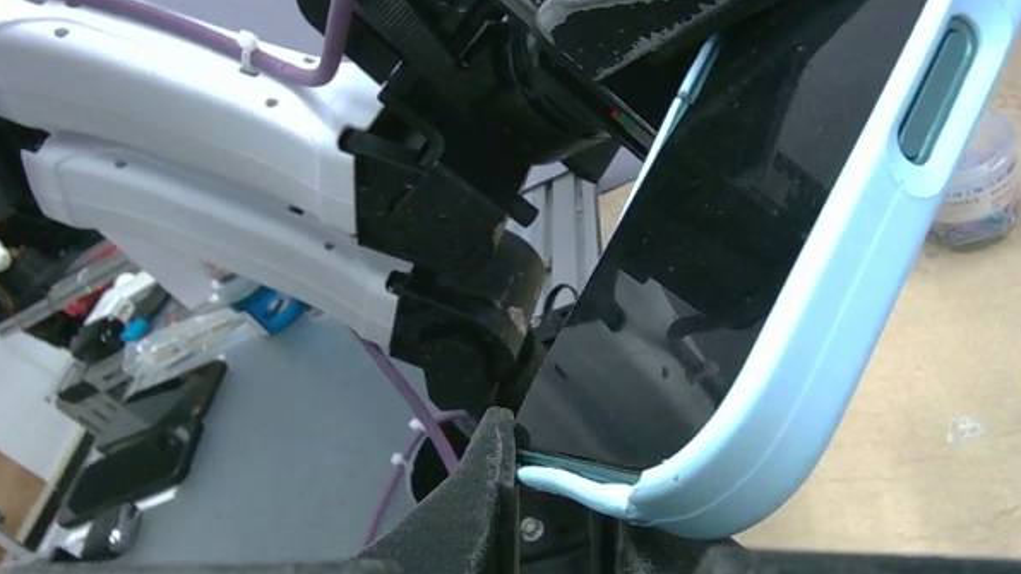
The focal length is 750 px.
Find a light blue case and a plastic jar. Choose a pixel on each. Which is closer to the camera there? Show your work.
Light blue case: at (744, 465), depth ≈ 7.5 cm
Plastic jar: at (975, 220), depth ≈ 40.2 cm
Comparison: 7.5 < 40.2
Closer: light blue case
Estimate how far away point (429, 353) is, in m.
0.384
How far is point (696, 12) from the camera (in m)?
0.145
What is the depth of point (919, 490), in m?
0.344
